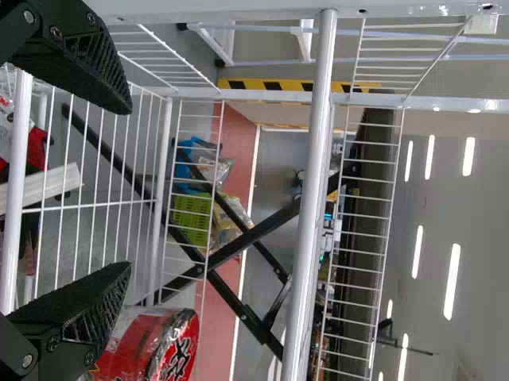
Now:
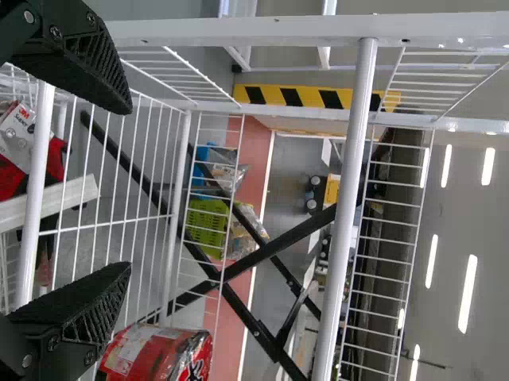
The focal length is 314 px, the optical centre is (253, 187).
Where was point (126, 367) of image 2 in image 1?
[114, 344]
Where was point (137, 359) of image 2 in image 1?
[125, 337]
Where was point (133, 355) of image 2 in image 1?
[120, 333]
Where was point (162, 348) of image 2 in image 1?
[149, 325]
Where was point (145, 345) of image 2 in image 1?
[132, 323]
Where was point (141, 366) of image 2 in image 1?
[129, 342]
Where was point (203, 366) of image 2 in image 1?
[190, 344]
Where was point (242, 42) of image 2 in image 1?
[213, 17]
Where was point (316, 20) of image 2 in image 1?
out of view
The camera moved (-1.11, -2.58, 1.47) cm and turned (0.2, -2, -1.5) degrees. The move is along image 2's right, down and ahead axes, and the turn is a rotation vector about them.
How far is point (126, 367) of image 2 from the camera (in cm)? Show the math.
Same point in image 1: (114, 344)
Lens distortion: small
With the camera's turn undone = (114, 344) rotated by (-0.2, 2, 1.5) degrees = (123, 340)
Disparity in y = 340 − 367 = -27 px
Pixels from centre = 340 − 187 = 153 px
Depth = (focal length × move down − pixels from centre × move ahead) ÷ disparity = (314 × (-2.58) − 153 × 1.47) ÷ (-27) = (-810.12 − 224.91) ÷ (-27) = -1035.03 ÷ (-27) = 38.3 cm
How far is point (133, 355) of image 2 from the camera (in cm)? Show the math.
Same point in image 1: (120, 333)
Lens distortion: small
With the camera's turn undone = (120, 333) rotated by (-0.2, 2, 1.5) degrees = (129, 329)
Disparity in y = 329 − 355 = -26 px
Pixels from centre = 329 − 187 = 142 px
Depth = (focal length × move down − pixels from centre × move ahead) ÷ disparity = (314 × (-2.58) − 142 × 1.47) ÷ (-26) = (-810.12 − 208.74) ÷ (-26) = -1018.86 ÷ (-26) = 39.2 cm
